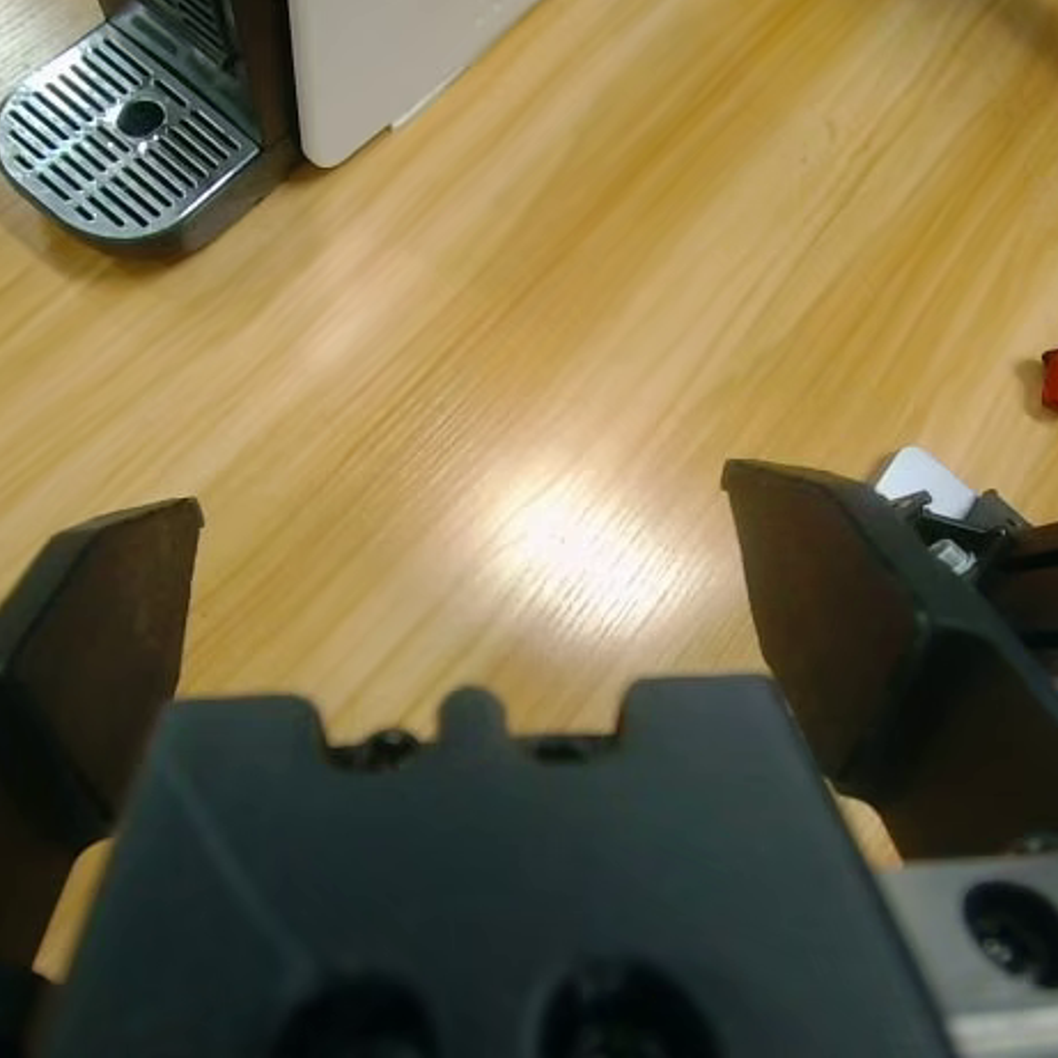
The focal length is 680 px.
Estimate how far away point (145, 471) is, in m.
0.264
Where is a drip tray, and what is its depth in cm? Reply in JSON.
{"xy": [106, 141], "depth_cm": 26.0}
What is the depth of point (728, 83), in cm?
34.6
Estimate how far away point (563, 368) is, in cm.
30.1
